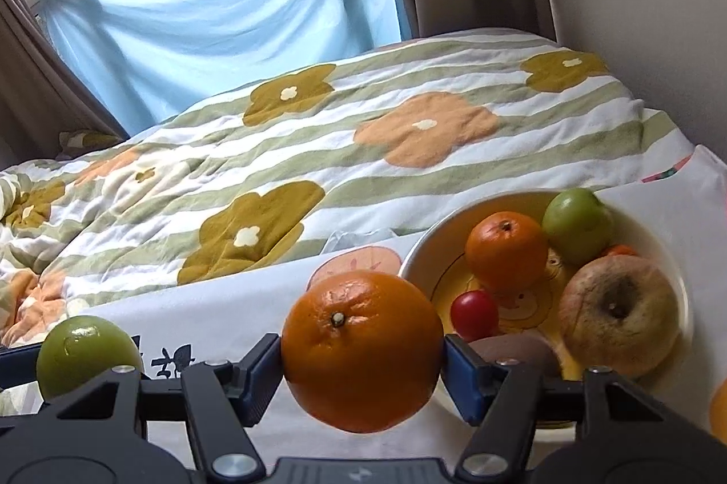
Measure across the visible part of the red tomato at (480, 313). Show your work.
Real size ≈ 3.1 cm
Edges: (450, 322), (497, 308)
Apparent size = sqrt((497 - 450)^2 + (322 - 308)^2) = 49 px
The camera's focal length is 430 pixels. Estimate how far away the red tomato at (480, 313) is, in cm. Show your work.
Distance = focal length * real size / apparent size = 430 * 3.1 / 49 = 27.2 cm
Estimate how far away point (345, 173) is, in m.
0.781
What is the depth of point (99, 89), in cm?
140.8
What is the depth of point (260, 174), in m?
0.870
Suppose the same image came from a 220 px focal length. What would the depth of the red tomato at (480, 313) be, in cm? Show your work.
Distance = focal length * real size / apparent size = 220 * 3.1 / 49 = 13.9 cm
